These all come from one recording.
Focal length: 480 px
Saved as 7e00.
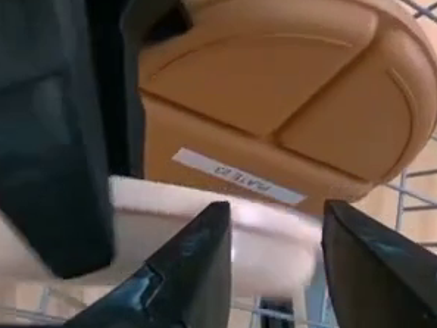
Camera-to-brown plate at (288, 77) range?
Approximately 18.5 centimeters.
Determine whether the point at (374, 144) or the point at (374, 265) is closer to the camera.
The point at (374, 265).
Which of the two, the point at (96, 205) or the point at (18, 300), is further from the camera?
The point at (18, 300).
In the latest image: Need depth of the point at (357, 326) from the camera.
Approximately 8.5 centimeters.
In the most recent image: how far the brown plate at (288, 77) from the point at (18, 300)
Approximately 24.1 centimeters.
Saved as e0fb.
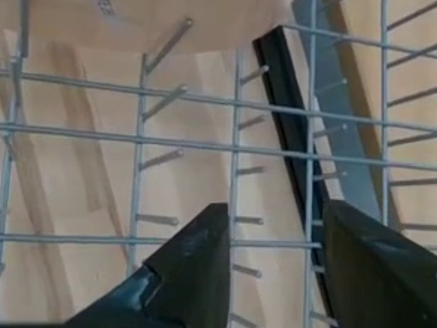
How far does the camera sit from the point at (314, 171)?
Approximately 38.1 centimeters.
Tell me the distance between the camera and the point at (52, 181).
Approximately 33.0 centimeters.
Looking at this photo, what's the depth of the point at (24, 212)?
Approximately 32.2 centimeters.
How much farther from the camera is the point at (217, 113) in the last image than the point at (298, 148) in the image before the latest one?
15.7 centimeters.
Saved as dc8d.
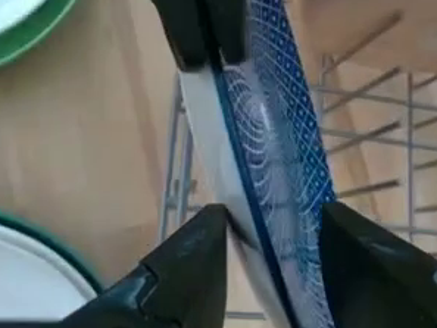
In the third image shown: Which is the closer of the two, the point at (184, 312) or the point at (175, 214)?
The point at (184, 312).
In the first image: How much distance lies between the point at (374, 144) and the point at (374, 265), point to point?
Approximately 14.4 centimeters.
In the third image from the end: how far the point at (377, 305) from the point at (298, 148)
Approximately 14.3 centimeters.
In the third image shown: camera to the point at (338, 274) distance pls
Approximately 9.4 centimeters.
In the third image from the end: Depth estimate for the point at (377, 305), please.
Approximately 7.6 centimeters.
